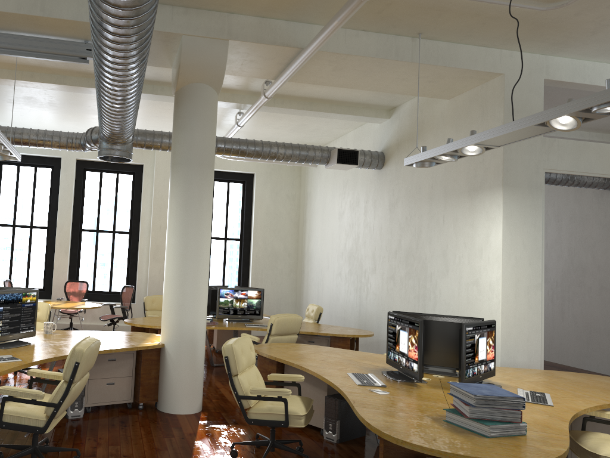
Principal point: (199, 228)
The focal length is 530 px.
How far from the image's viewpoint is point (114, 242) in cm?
1264

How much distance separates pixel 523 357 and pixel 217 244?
15169mm

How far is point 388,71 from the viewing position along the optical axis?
6499 millimetres

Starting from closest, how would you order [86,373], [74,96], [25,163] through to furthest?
1. [86,373]
2. [74,96]
3. [25,163]

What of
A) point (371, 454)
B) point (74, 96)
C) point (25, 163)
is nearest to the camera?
point (371, 454)

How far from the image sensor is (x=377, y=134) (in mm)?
9399

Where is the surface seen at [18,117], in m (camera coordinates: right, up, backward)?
(-3.72, 2.28, -10.84)

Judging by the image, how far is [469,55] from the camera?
6319 millimetres

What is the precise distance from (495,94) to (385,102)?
7.38ft

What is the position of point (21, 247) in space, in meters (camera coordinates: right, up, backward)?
(-5.97, -0.61, -17.70)

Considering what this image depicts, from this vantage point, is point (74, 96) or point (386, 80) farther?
point (74, 96)

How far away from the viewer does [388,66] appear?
6351 millimetres

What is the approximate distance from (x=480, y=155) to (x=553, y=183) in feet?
13.8

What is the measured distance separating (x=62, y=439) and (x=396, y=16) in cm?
548

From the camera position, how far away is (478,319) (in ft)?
16.2

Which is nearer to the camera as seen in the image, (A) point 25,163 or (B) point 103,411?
(B) point 103,411

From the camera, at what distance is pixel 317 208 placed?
11994 mm

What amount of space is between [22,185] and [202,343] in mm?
13507

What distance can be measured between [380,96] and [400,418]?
618 centimetres

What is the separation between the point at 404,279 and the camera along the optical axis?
27.1 ft

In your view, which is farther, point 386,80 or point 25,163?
point 25,163

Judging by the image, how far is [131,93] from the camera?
5.45 m

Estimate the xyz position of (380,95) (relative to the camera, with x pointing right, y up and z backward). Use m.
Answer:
(2.84, 2.09, -8.30)
